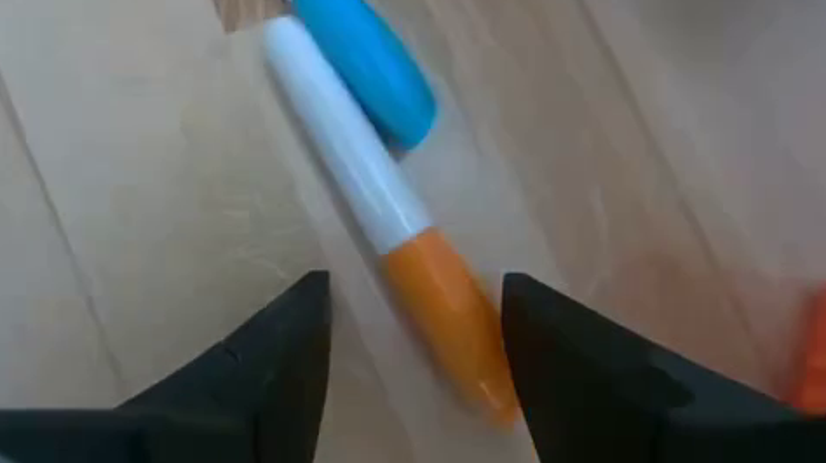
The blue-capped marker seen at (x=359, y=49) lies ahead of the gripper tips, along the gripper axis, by 1.5 cm.
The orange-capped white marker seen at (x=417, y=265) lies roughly 0.7 cm from the fingertips.
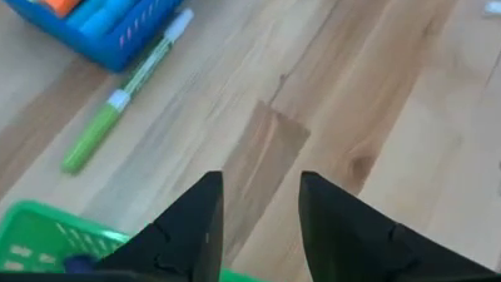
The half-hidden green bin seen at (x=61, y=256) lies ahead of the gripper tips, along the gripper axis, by 8.0 cm.
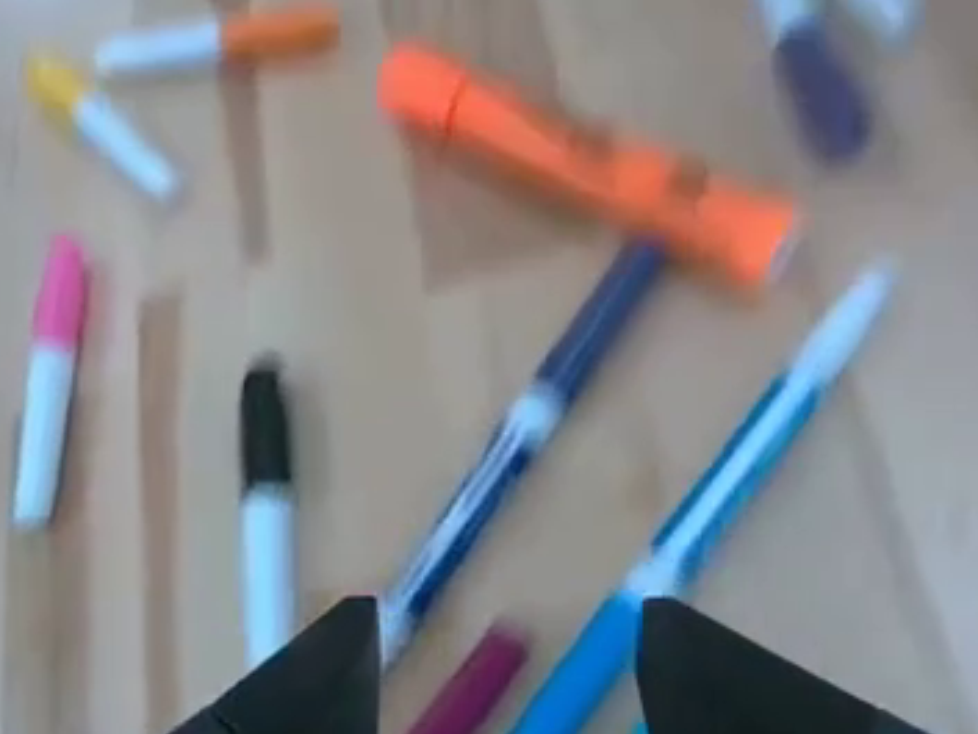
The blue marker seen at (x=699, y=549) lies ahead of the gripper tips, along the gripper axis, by 7.0 cm.
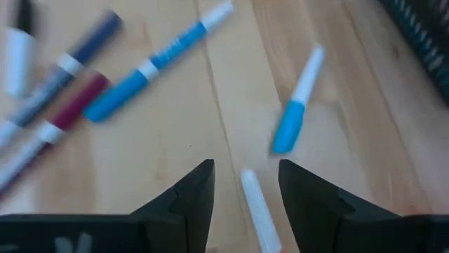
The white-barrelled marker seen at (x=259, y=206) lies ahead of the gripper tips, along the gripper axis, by 1.9 cm.
